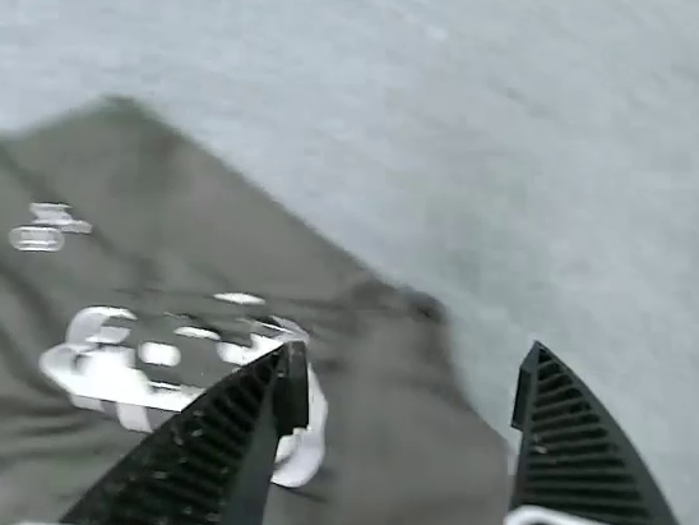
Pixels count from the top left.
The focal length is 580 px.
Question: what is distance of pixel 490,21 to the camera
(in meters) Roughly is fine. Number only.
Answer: 0.40

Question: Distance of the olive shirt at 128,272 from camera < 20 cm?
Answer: No

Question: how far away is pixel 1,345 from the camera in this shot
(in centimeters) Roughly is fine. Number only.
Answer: 30

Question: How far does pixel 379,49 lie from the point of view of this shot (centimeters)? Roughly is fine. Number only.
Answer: 38

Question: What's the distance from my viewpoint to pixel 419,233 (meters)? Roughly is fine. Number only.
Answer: 0.36

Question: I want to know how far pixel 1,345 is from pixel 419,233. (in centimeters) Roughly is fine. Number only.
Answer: 24

